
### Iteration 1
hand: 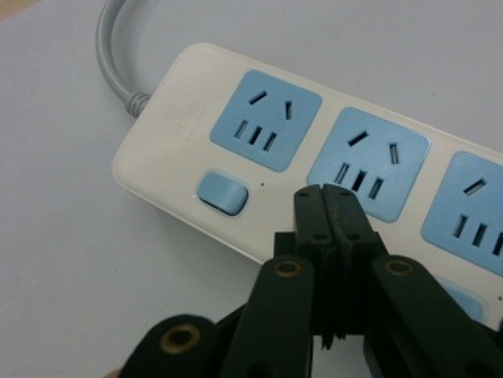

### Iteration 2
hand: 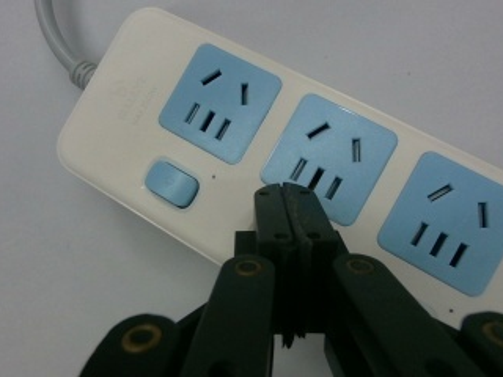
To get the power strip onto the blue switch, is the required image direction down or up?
down
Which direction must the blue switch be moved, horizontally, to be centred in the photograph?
right
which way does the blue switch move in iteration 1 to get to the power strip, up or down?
up
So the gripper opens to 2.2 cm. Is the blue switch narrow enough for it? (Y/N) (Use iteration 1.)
Y
